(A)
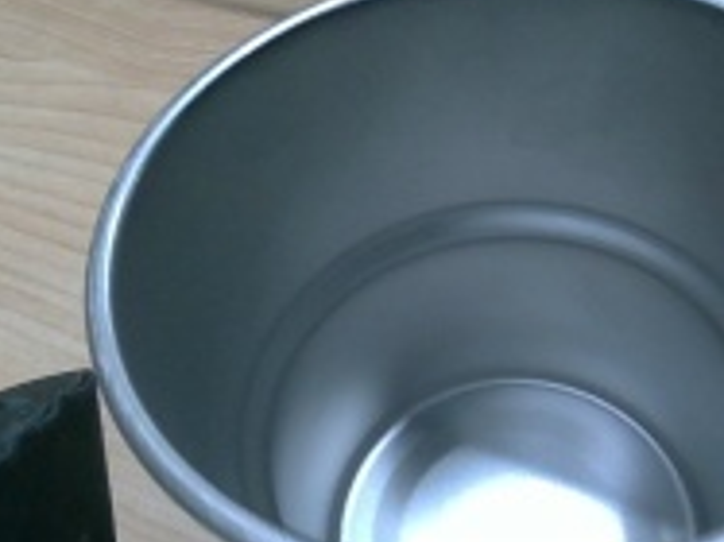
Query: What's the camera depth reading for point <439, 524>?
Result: roughly 14.4 centimetres
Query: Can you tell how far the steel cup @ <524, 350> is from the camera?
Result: roughly 14.9 centimetres
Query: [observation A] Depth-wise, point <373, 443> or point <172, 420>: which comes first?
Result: point <172, 420>
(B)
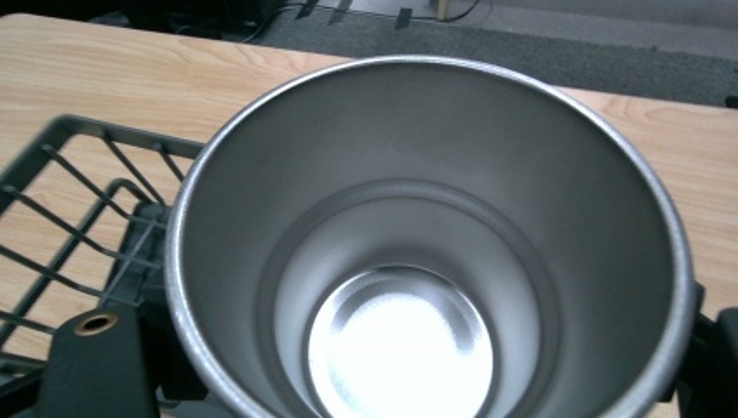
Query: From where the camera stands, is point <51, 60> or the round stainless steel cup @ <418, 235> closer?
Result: the round stainless steel cup @ <418, 235>
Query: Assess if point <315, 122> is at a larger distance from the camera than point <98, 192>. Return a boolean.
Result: false
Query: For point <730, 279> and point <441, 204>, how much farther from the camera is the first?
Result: roughly 11.6 centimetres
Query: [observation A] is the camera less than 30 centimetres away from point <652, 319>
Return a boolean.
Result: true
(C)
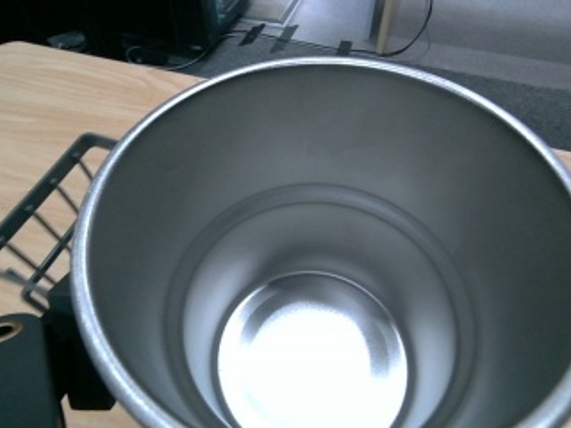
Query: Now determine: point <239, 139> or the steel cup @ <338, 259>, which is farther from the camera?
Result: the steel cup @ <338, 259>
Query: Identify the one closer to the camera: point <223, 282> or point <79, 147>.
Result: point <223, 282>
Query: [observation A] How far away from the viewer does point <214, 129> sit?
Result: roughly 10.8 centimetres
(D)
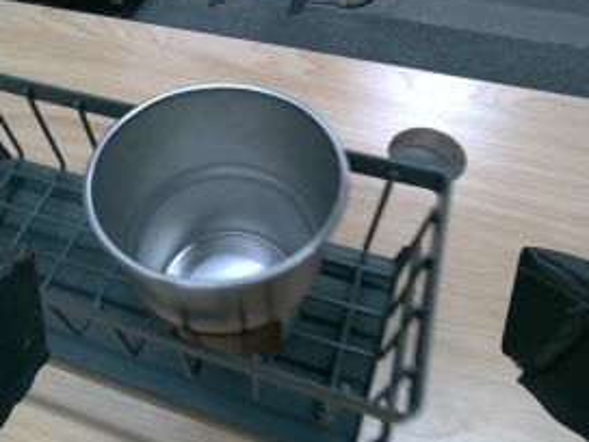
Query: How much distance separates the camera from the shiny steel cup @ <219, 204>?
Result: roughly 19.4 centimetres
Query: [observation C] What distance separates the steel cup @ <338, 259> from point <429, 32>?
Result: roughly 177.9 centimetres
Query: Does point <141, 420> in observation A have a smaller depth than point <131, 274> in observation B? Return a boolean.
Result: true
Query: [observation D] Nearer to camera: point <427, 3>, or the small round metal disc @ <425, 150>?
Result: the small round metal disc @ <425, 150>
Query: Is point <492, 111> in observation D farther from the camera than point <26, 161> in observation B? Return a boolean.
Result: true
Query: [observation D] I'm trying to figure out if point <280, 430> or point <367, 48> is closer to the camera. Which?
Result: point <280, 430>
